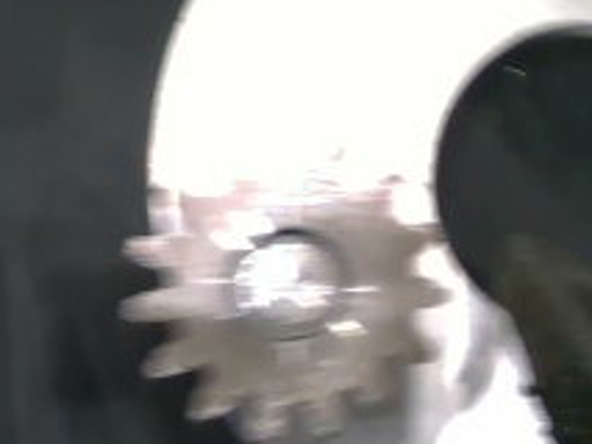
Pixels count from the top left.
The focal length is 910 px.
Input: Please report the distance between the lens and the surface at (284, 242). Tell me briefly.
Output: The surface at (284, 242) lies at roughly 4.6 in from the camera.
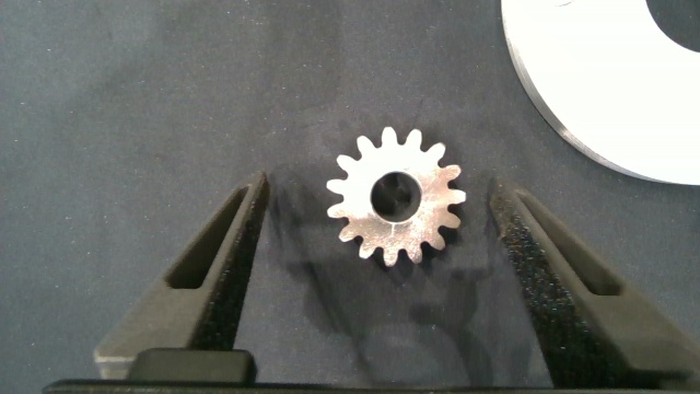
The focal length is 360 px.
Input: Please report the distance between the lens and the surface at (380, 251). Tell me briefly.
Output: The surface at (380, 251) lies at roughly 5.3 in from the camera.
